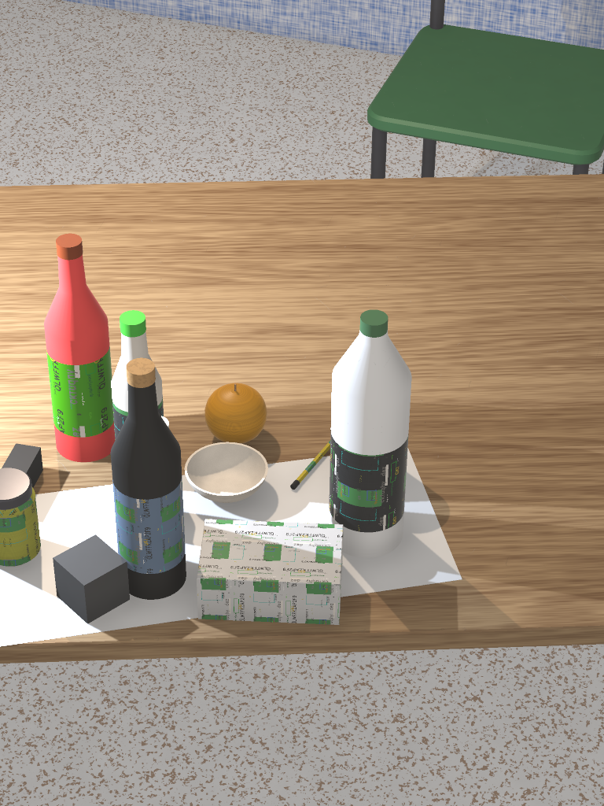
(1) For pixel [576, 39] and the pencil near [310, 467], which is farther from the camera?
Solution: pixel [576, 39]
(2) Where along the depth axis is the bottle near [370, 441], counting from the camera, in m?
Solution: approx. 1.95 metres
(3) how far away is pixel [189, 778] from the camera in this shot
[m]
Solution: approx. 2.60 metres
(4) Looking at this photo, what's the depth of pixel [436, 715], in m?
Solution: approx. 2.70 metres
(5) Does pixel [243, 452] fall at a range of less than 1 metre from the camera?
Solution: no
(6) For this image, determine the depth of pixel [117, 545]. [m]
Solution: approx. 2.07 metres
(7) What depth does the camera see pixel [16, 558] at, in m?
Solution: approx. 2.03 metres
